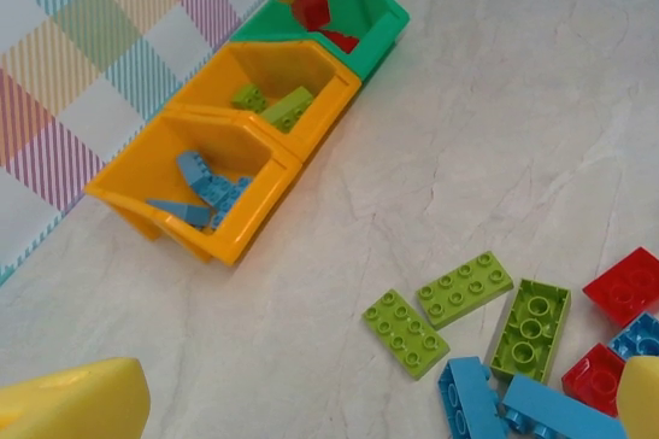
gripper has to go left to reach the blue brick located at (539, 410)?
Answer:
no
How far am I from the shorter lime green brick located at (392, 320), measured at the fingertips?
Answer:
approx. 0.251 meters
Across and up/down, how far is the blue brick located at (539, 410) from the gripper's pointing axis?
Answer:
0.085 meters to the right and 0.136 meters down
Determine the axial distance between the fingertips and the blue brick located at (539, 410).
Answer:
approx. 0.109 meters
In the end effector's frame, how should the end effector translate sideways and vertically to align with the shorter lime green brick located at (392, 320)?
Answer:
0.009 meters to the right and 0.151 meters down
